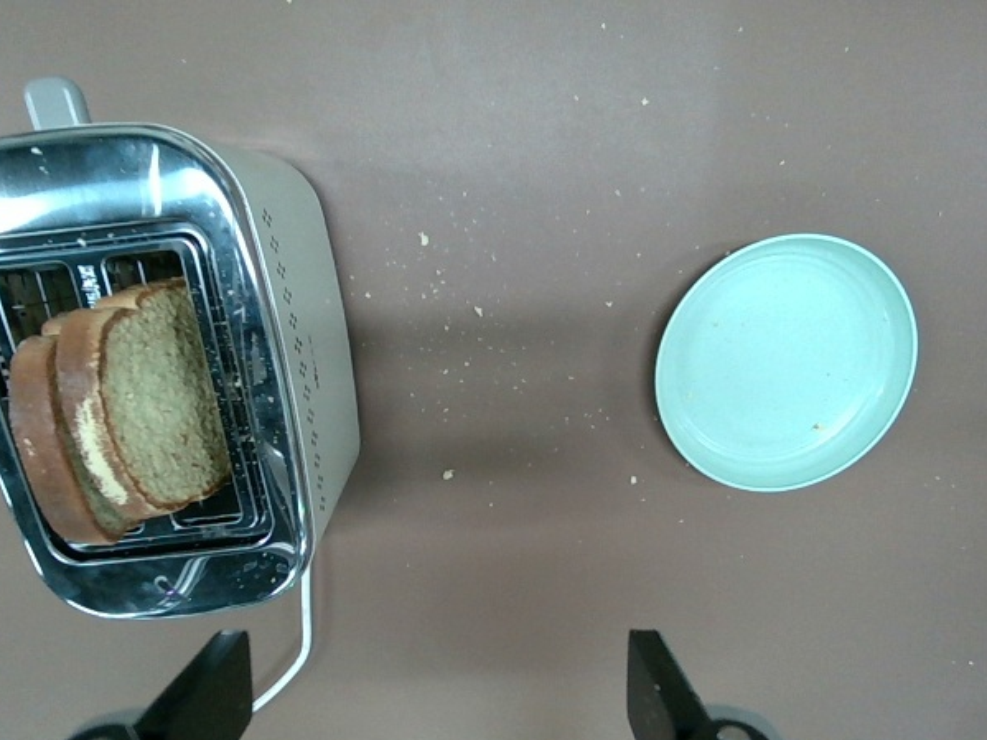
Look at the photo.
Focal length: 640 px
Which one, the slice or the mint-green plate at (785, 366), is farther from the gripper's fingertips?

the mint-green plate

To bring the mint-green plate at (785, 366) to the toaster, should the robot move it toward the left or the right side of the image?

left

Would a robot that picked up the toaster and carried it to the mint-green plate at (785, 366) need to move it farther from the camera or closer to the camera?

farther

